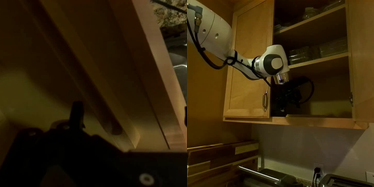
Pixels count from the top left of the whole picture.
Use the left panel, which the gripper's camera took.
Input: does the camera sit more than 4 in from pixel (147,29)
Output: Yes
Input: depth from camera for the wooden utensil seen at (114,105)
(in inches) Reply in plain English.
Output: Measured from the camera, the wooden utensil seen at (114,105) is 7.7 in away.
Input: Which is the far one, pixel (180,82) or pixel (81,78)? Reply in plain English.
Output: Of pixel (180,82) and pixel (81,78), the one sitting further away is pixel (180,82).
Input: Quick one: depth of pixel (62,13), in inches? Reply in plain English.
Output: Seen from the camera, pixel (62,13) lies at a depth of 6.8 in.
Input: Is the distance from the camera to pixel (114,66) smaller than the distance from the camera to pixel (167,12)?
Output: Yes
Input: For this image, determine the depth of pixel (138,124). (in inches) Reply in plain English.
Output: From where the picture was taken, pixel (138,124) is about 8.0 in away.
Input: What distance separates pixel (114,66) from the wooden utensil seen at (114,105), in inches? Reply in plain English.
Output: Measured point to point, pixel (114,66) and the wooden utensil seen at (114,105) are 1.6 in apart.
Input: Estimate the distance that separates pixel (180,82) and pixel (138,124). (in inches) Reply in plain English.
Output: Straight-line distance, pixel (180,82) to pixel (138,124): 15.3 in.
